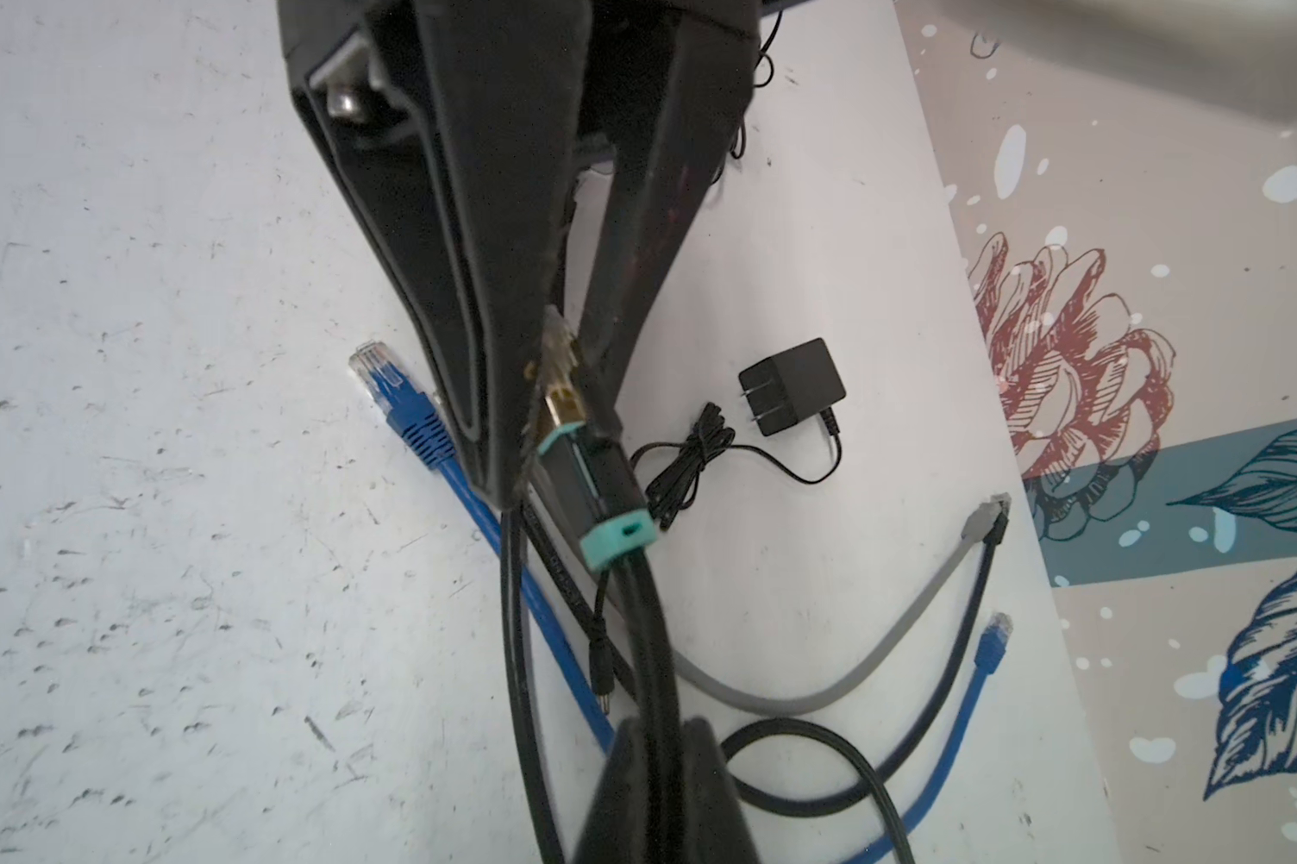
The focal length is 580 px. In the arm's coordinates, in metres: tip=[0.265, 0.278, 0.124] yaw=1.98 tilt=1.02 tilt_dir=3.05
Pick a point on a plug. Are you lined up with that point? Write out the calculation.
Plug: pixel (791, 385)
Going straight down, the gripper lands at: (428, 705)
Gap right in the image ≈ 0.151 m
Gap up in the image ≈ 0.131 m
Image right, in the arm's axes = (cos(yaw), sin(yaw)) = (cos(1.98), sin(1.98)) = (-0.398, 0.917)
Image up, in the arm's axes = (-sin(yaw), cos(yaw)) = (-0.917, -0.398)
Move = gap right × image right + gap up × image up = 0.151 × (-0.398, 0.917) + 0.131 × (-0.917, -0.398) = (-0.180, 0.086) m
New position = tip + move = (0.265, 0.278) + (-0.180, 0.086) = (0.085, 0.364) m
Length of the move = √((-0.180)² + 0.086²) = 0.199 m
Lined up (within 0.02 m)? 0.199 ≥ 0.02, so no
